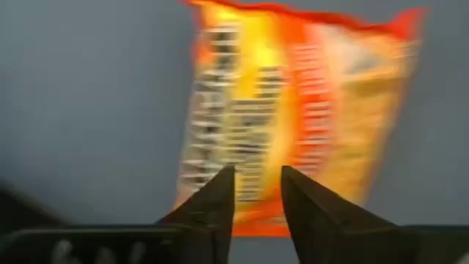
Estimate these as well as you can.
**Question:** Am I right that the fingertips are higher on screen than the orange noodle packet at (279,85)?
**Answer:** no

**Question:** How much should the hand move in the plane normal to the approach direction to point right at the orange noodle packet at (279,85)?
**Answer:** right by 0.4 inches / up by 1.6 inches

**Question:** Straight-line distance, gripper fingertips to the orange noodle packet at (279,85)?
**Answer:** 1.7 inches

